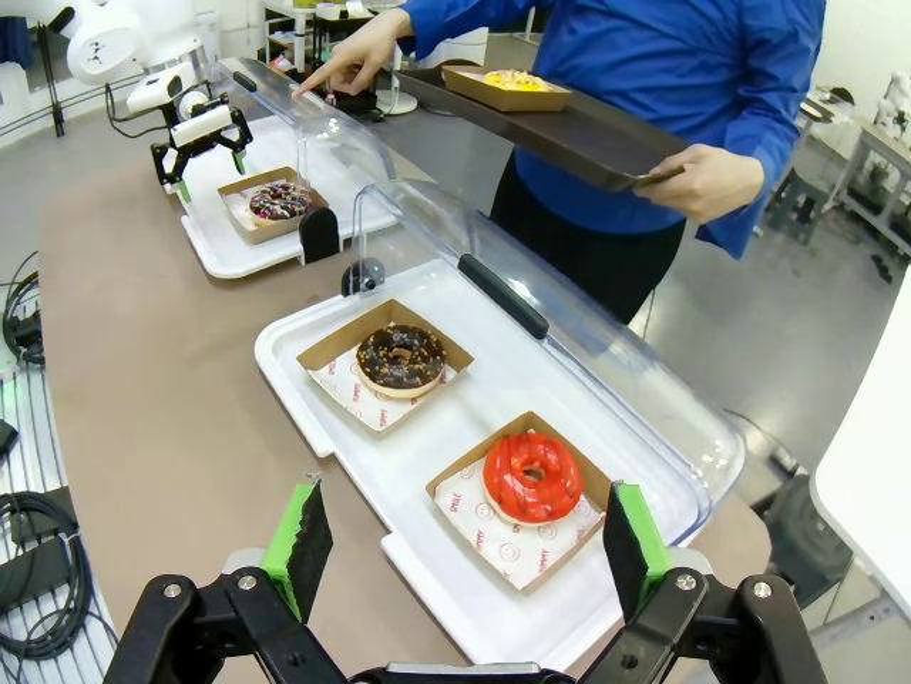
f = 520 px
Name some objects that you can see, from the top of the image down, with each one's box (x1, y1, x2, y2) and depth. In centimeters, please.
1. white tray: [178, 117, 393, 279]; 70.1 cm
2. cardboard donut box: [218, 167, 329, 244]; 74.0 cm
3. clear plastic lid: [347, 181, 744, 539]; 66.4 cm
4. chocolate frosted donut: [249, 181, 309, 222]; 70.1 cm
5. white tray: [255, 261, 697, 670]; 57.7 cm
6. cardboard donut box: [297, 299, 474, 436]; 51.3 cm
7. chocolate frosted donut: [356, 325, 446, 398]; 54.0 cm
8. cardboard donut box: [426, 412, 611, 594]; 46.4 cm
9. red frosted donut: [484, 433, 582, 524]; 45.5 cm

